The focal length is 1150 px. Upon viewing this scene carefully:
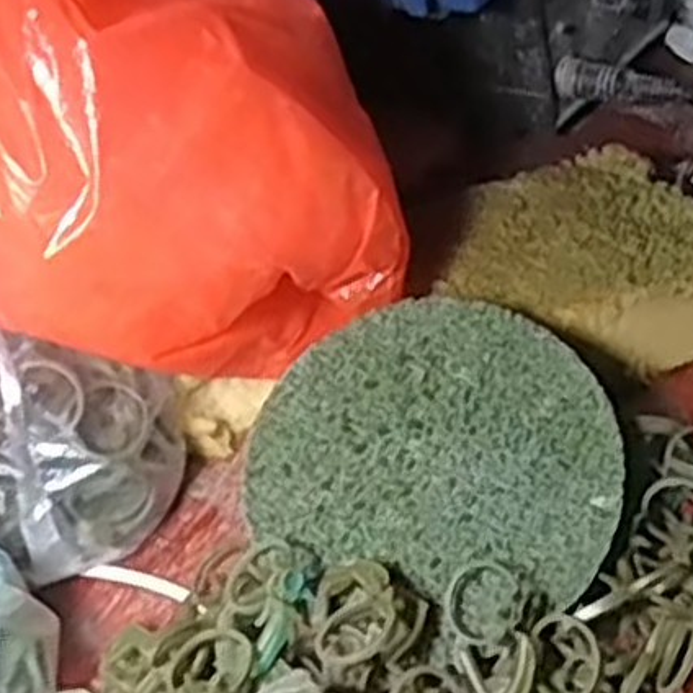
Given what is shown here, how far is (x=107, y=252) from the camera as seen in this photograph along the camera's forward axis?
30.0cm

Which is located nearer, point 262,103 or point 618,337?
point 262,103

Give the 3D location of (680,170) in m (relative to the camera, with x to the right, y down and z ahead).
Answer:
(0.141, -0.074, 0.470)

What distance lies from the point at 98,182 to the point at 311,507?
0.363 ft

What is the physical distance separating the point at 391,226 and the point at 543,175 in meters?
0.10

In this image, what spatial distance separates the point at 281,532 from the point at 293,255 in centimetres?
7.9

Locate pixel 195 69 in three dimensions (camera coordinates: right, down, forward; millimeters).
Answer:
(-39, -73, 311)

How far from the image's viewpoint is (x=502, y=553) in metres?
0.32

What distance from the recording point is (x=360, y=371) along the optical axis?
35.3 centimetres

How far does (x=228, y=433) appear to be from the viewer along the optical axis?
41.1cm

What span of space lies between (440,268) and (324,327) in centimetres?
5.3

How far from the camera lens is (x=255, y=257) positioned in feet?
1.05

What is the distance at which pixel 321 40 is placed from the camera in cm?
36.3

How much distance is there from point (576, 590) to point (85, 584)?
15.9cm

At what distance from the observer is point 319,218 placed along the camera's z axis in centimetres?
33.1

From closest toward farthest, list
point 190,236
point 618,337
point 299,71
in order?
1. point 190,236
2. point 299,71
3. point 618,337

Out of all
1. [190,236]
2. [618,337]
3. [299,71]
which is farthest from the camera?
[618,337]

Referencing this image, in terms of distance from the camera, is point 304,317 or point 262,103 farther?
point 304,317

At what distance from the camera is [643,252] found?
39.0cm

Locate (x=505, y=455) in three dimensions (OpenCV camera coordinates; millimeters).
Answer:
(47, 32, 335)

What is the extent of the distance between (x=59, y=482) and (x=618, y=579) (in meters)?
0.17

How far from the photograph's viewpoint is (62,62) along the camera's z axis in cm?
28.7
